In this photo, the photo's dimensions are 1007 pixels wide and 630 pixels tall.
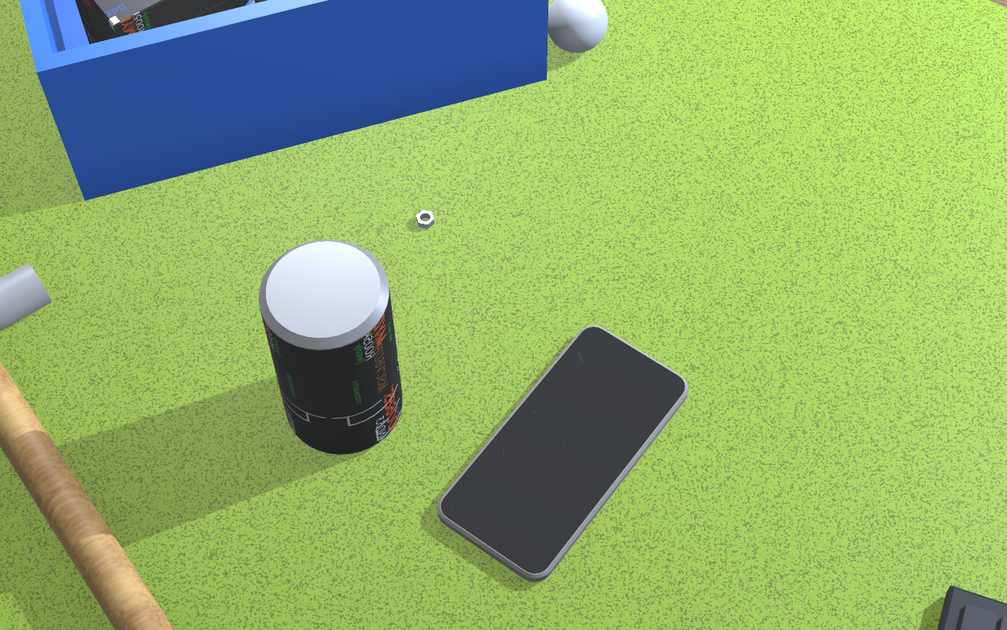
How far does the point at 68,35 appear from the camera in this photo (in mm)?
1082

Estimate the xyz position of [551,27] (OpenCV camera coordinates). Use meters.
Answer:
(0.030, -0.183, 1.054)

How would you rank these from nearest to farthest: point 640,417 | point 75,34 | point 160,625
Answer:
point 160,625, point 640,417, point 75,34

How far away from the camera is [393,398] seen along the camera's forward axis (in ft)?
2.959

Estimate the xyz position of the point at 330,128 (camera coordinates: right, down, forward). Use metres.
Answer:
(-0.108, -0.116, 1.034)

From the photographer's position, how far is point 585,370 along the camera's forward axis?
938 mm

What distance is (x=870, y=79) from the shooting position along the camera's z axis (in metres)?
1.061

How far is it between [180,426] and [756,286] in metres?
0.344

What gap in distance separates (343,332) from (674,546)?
218mm

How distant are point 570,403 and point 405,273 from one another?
0.134 meters

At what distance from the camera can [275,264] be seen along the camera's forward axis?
0.841 m

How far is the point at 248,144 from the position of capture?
1.021 metres

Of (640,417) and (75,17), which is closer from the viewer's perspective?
(640,417)

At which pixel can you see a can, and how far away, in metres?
[333, 345], 0.819 metres

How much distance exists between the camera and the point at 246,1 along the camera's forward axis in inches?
39.99

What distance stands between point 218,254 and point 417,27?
181mm

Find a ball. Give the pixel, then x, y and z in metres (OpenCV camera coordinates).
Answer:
(577, 24), at (0.046, -0.183, 1.043)

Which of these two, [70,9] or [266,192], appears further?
[70,9]

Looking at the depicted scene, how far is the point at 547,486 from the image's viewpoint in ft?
2.953
